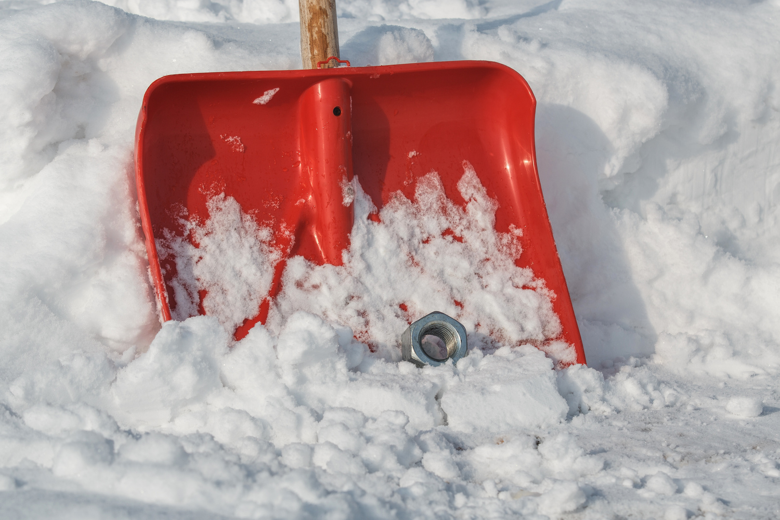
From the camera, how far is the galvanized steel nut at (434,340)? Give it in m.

1.046 metres

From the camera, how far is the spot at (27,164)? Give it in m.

1.017 metres

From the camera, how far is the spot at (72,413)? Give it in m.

0.785 metres

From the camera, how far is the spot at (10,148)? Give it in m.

1.000 metres

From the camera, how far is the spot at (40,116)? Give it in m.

1.008 metres

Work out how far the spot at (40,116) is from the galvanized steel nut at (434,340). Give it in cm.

50.1 centimetres

